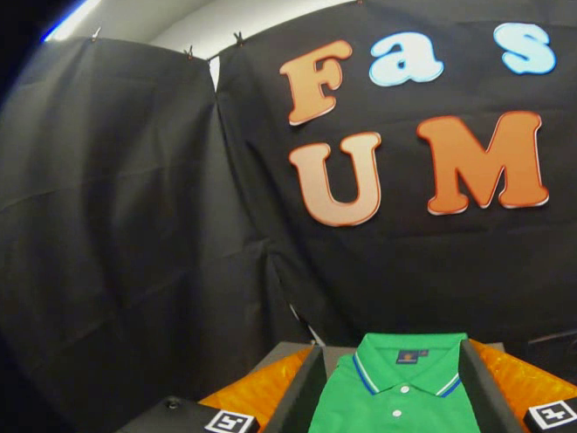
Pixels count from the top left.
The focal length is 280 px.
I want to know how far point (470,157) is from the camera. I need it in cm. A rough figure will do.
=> Somewhere near 64 cm.
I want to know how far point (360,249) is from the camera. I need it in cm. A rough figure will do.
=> Somewhere near 87 cm.
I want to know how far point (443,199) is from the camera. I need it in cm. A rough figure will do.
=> Somewhere near 70 cm.
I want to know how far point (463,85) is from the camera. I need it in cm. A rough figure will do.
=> Somewhere near 62 cm.
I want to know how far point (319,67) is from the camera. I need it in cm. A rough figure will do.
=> Somewhere near 85 cm.
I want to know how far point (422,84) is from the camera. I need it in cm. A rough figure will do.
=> Somewhere near 68 cm.
